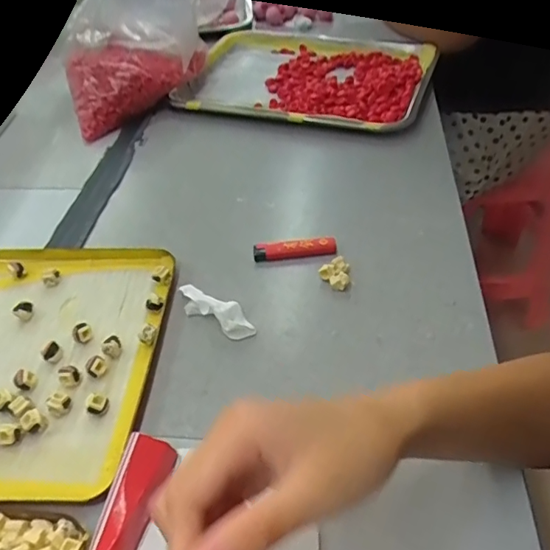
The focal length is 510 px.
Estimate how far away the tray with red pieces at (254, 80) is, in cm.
73.7
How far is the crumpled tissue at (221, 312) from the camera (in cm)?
44.1
